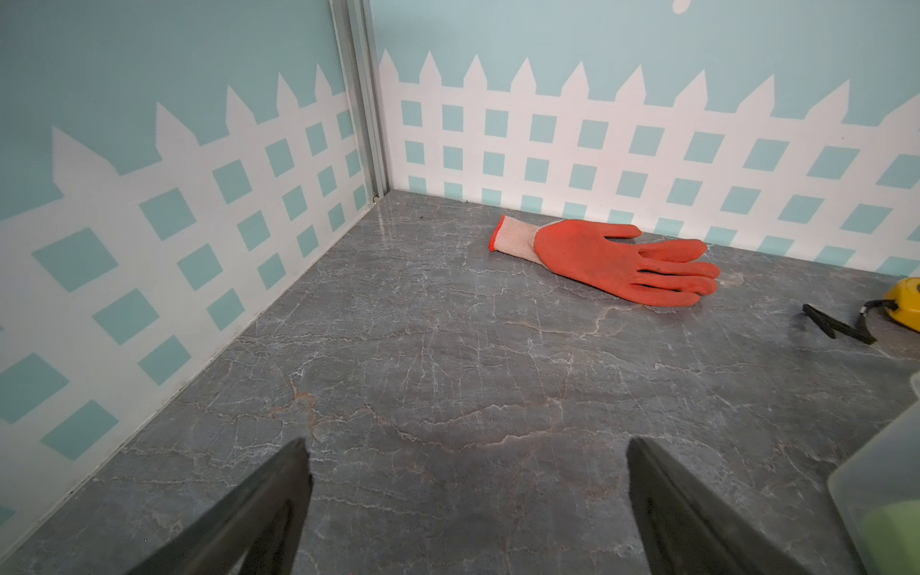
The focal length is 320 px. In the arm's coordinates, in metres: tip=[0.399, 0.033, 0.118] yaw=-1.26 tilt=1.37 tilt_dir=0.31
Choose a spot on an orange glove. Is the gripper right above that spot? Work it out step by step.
Orange glove: pixel (617, 259)
Spot straight below the gripper: (463, 566)
Offset right in the picture ≈ 0.157 m
Offset up in the picture ≈ 0.225 m
Picture right, in the arm's axes = (cos(yaw), sin(yaw)) = (cos(-1.26), sin(-1.26)) = (0.306, -0.952)
Picture up, in the arm's axes = (-sin(yaw), cos(yaw)) = (0.952, 0.306)
Move = offset right · picture right + offset up · picture up = 0.157 · (0.306, -0.952) + 0.225 · (0.952, 0.306) = (0.262, -0.081) m
Goal = tip + move = (0.399, 0.033) + (0.262, -0.081) = (0.661, -0.048) m
Distance to move = √(0.262² + (-0.081)²) = 0.274 m
Lined up (within 0.02 m)? 0.274 ≥ 0.02, so no
